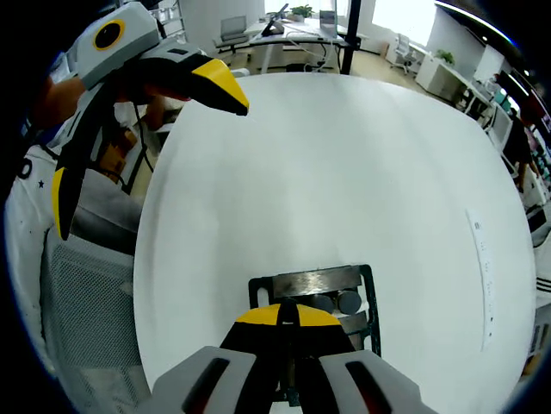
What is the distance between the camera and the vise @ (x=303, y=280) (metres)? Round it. Maybe 0.15 metres.
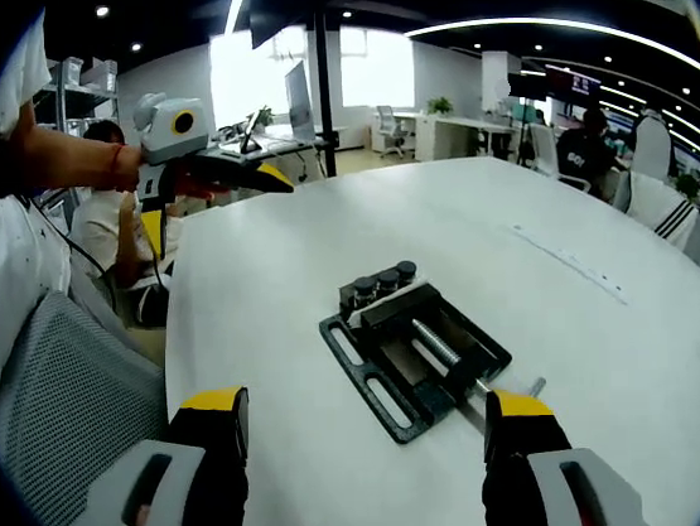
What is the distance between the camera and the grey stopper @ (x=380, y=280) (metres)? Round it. Maybe 0.24 metres.
